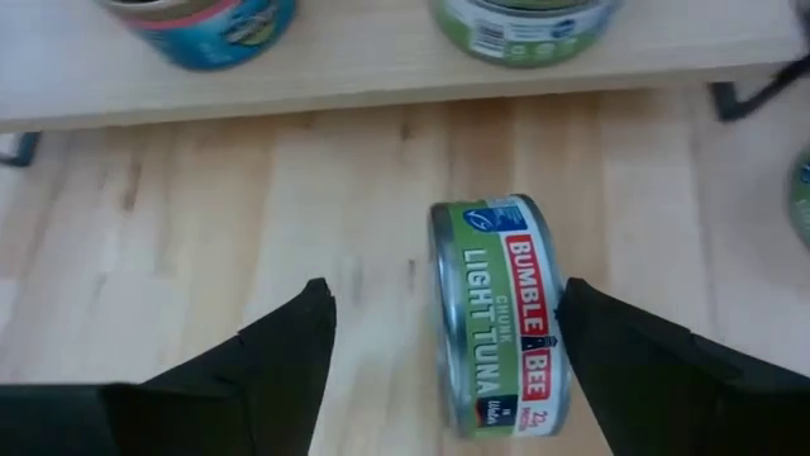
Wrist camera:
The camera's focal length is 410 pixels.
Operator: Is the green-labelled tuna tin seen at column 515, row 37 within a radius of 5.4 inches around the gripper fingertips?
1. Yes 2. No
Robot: 1.
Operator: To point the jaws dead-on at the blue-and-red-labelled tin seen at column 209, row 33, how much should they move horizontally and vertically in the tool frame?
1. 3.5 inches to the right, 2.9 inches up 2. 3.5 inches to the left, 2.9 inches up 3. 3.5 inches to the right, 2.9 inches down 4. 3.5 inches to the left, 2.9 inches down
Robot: 2.
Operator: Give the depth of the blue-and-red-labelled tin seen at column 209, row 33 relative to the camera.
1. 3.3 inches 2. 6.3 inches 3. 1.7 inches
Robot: 2.
